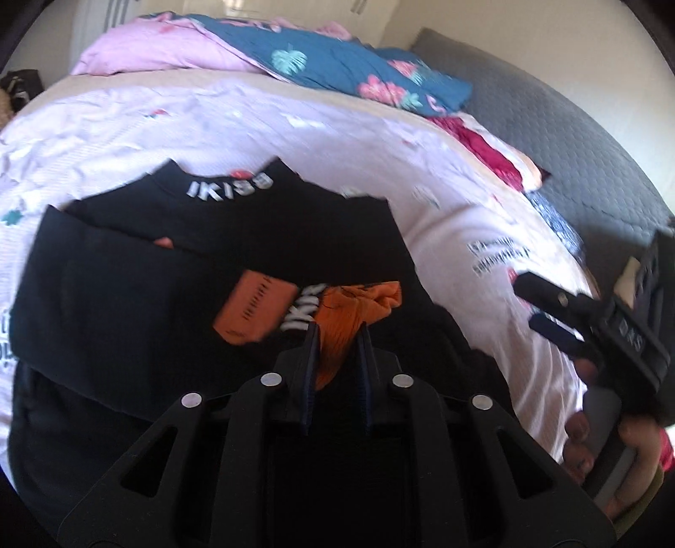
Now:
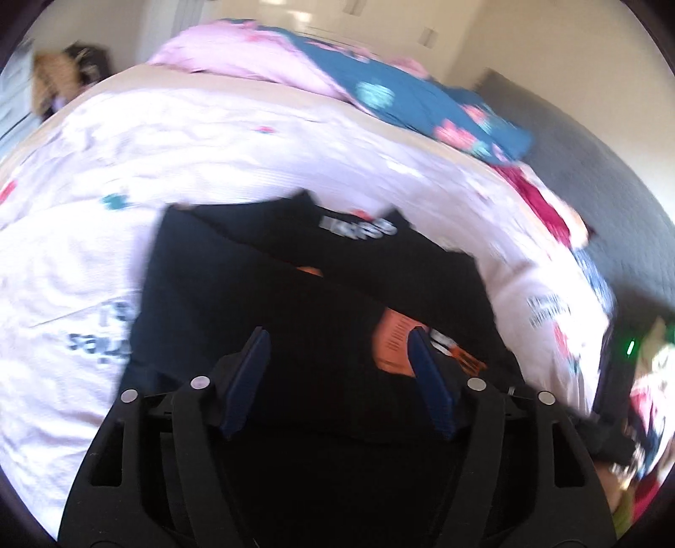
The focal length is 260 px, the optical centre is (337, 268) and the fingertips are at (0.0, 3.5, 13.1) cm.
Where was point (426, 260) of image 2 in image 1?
[318, 210]
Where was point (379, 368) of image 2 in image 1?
[226, 341]
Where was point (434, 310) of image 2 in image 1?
[326, 264]
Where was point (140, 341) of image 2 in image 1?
[17, 341]
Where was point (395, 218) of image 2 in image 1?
[275, 170]
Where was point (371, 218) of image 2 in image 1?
[250, 175]
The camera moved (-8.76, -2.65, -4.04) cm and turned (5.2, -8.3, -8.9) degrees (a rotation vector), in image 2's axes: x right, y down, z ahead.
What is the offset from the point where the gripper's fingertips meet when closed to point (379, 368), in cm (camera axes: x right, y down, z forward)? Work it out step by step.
Match in image 1: (226, 341)
Lens distortion: too large to triangulate
Depth by eye ≈ 19.8 cm
Right of the camera ≈ 3.4 cm
Down from the camera ≈ 8.1 cm
Offset = (right, down, depth) − fingertips = (3.4, 8.1, 19.8) − (0.0, 3.5, 13.1) = (3.4, 4.6, 6.7) cm
Would closing now pinch that exact spot? no
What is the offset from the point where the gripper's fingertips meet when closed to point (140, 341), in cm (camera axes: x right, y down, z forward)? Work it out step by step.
Match in image 1: (17, 341)
Lens distortion: too large to triangulate
Depth by eye ≈ 13.5 cm
Right of the camera ≈ -13.5 cm
Down from the camera ≈ 5.0 cm
Offset = (right, down, depth) − fingertips = (-13.5, 5.0, 13.5) − (0.0, 3.5, 13.1) = (-13.5, 1.5, 0.4) cm
Would closing now pinch that exact spot? no
